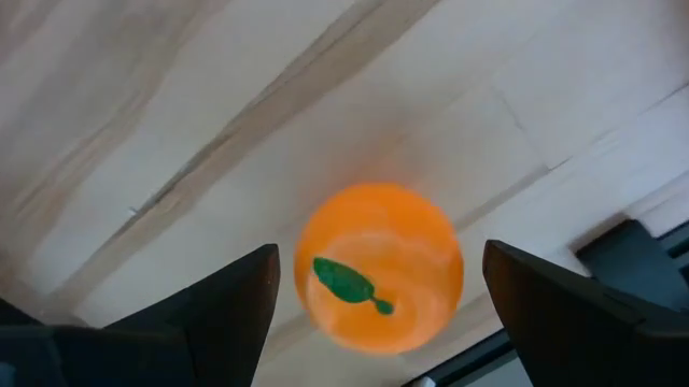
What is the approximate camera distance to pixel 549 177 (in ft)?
0.42

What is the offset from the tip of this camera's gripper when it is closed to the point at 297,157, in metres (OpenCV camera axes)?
(-0.028, -0.033, 0.015)

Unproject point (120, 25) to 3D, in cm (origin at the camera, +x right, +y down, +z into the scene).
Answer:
(-7.0, -5.3, 10.6)

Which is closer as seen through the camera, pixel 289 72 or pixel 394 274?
pixel 394 274

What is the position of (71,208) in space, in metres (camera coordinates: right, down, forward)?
(-0.105, 0.004, 0.132)

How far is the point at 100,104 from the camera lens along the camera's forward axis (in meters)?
0.12

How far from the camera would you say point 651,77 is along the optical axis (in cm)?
11.4

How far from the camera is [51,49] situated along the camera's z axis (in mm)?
109

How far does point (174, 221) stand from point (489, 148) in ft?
0.40

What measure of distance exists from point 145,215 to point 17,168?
4.6 cm

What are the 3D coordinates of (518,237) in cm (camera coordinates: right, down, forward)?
(6.8, 1.6, 13.9)

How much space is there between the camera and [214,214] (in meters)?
0.13

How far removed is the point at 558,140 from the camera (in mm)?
123

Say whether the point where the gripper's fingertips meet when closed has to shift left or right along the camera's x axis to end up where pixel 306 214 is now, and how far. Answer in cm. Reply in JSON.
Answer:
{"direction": "left", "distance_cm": 2.6}

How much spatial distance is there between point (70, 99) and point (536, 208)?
170mm

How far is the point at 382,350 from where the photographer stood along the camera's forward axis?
3.90 inches

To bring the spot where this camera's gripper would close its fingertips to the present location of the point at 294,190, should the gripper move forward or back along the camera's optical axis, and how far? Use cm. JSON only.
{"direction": "forward", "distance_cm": 2.0}

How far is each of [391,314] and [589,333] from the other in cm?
4.4

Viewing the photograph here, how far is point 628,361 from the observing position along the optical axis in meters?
0.06

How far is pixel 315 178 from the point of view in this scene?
128 millimetres

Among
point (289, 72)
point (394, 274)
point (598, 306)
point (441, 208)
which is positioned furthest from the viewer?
point (441, 208)

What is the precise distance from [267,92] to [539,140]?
0.10m

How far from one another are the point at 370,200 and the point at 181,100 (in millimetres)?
73

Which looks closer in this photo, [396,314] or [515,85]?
[396,314]

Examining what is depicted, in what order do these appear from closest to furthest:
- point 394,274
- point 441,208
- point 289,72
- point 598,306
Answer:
point 598,306 → point 394,274 → point 289,72 → point 441,208

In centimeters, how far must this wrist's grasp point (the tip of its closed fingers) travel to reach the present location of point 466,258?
5.2
